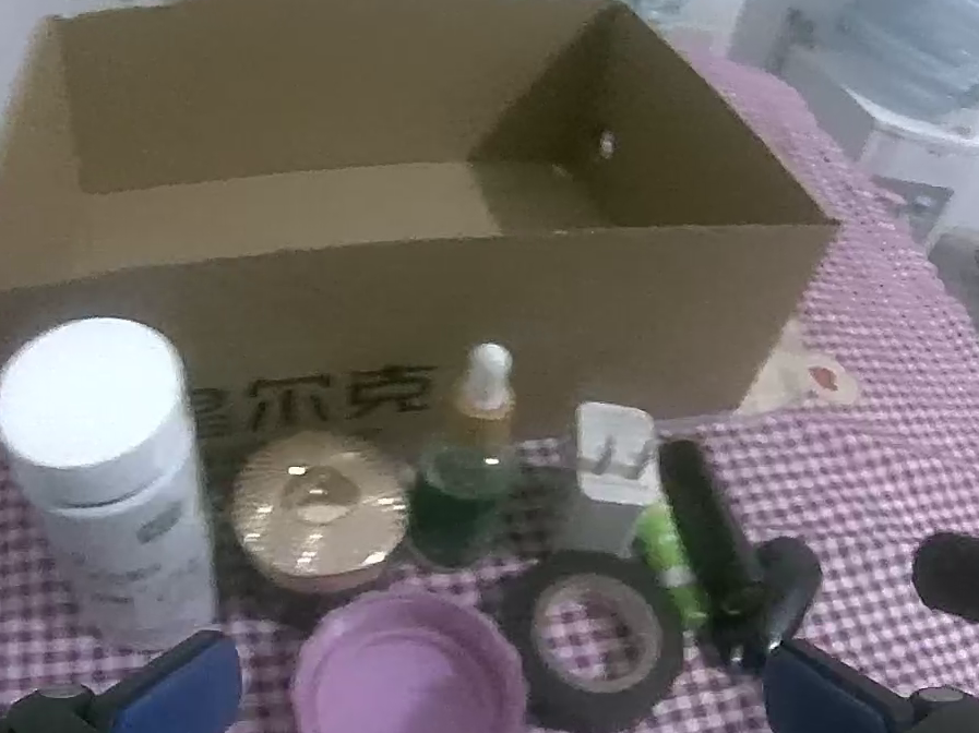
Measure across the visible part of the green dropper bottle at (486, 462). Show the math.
True span ~ 3.1 cm
Opposite edges: (434, 439), (519, 477)
Span in pixels = sqrt((519 - 434)**2 + (477 - 439)**2) = 93 px
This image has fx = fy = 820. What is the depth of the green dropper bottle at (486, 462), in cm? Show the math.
Depth = focal length * true span / span in pixels = 820 * 3.1 / 93 = 27.3 cm
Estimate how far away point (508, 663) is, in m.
0.25
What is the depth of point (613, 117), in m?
0.42
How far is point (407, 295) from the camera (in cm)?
24.7
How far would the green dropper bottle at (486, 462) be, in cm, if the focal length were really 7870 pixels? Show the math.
Depth = focal length * true span / span in pixels = 7870 * 3.1 / 93 = 262.3 cm
